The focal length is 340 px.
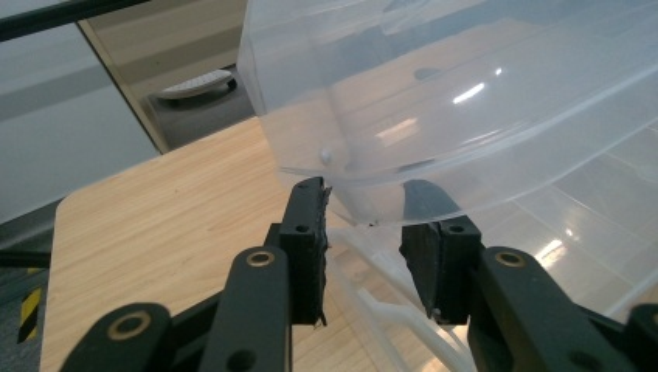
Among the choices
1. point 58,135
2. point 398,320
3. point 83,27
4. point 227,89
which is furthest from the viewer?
point 227,89

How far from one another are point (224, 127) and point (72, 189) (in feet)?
2.191

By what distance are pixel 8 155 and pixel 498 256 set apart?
5.079ft

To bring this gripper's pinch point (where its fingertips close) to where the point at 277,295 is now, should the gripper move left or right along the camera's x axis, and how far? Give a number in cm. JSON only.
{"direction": "left", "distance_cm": 1.9}

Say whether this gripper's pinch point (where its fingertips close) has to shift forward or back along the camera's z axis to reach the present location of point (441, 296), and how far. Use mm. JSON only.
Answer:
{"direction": "back", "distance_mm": 34}

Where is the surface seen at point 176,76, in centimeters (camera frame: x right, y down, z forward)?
(-59.9, -42.6, 130.9)

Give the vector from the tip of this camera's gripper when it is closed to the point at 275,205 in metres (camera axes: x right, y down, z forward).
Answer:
(-0.069, 0.014, 0.258)

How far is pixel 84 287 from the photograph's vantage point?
32.7cm

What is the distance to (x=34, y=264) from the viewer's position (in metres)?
1.072

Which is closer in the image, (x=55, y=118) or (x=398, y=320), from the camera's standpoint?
(x=398, y=320)

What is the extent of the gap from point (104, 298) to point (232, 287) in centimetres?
33.1

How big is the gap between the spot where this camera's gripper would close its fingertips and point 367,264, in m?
0.198

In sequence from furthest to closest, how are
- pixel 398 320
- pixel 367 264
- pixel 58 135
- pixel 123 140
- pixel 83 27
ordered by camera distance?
pixel 123 140, pixel 58 135, pixel 83 27, pixel 367 264, pixel 398 320

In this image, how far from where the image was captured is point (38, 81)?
1.067 metres

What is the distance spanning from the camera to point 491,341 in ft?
0.221

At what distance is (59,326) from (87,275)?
0.171ft

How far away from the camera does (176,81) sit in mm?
1318

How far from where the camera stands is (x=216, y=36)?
51.41 inches

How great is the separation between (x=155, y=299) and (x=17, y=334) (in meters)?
1.040

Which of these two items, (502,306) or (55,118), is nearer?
(502,306)

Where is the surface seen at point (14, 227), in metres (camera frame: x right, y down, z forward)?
(-1.171, 0.154, 1.243)

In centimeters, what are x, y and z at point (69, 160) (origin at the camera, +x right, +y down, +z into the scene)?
(-96.5, -9.3, 123.7)

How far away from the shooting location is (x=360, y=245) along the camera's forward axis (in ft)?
1.004

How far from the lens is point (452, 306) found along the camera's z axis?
8.0 centimetres

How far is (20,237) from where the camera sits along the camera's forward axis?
4.117 feet

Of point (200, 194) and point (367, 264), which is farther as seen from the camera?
point (200, 194)

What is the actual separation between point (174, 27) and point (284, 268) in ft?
4.614
